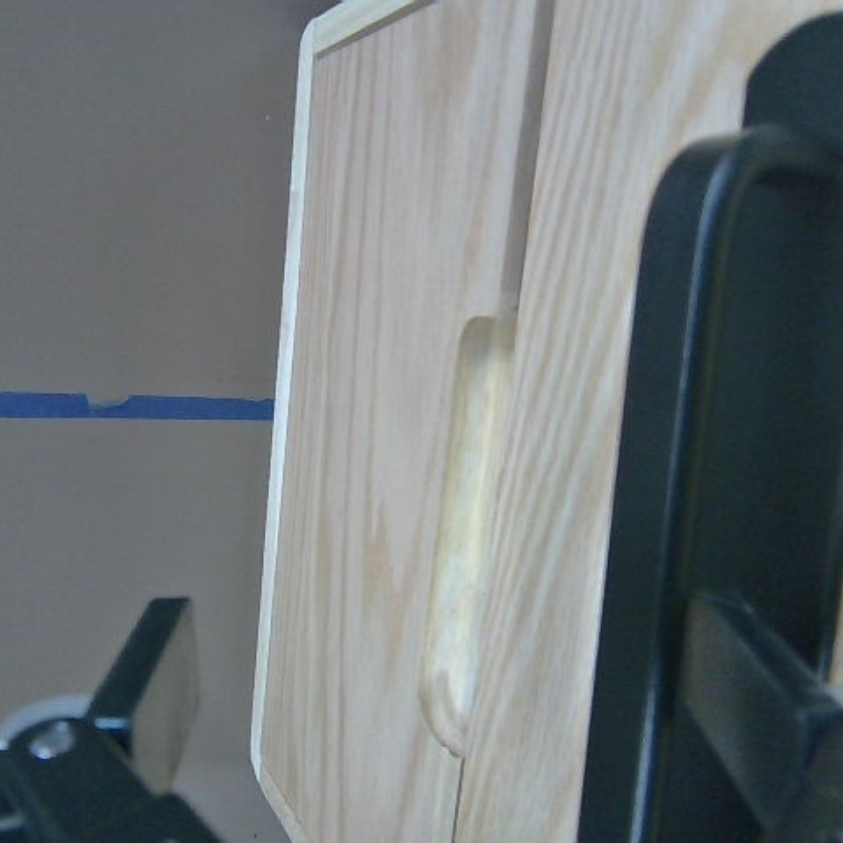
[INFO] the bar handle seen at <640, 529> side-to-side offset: 0.03 m to the right
